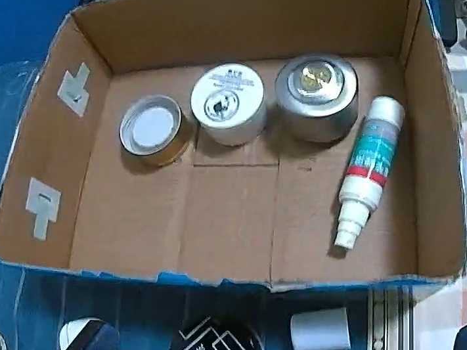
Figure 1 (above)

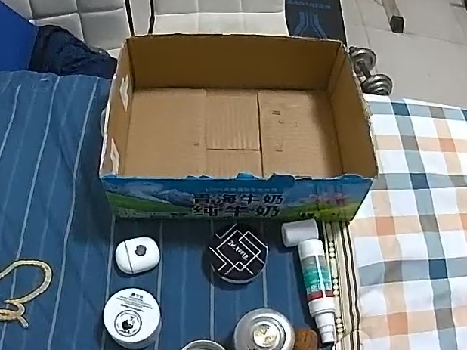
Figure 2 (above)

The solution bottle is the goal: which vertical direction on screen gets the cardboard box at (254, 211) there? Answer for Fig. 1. up
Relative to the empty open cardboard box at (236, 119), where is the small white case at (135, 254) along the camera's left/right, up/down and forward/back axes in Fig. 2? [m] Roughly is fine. 0.14 to the left; 0.20 down; 0.12 back
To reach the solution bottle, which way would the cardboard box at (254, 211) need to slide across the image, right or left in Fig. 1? right
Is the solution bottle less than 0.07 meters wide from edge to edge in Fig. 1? Yep
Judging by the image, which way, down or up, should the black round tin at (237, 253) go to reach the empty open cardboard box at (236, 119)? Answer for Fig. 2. up
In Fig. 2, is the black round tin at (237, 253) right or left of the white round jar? right
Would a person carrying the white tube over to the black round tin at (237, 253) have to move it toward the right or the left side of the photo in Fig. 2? left
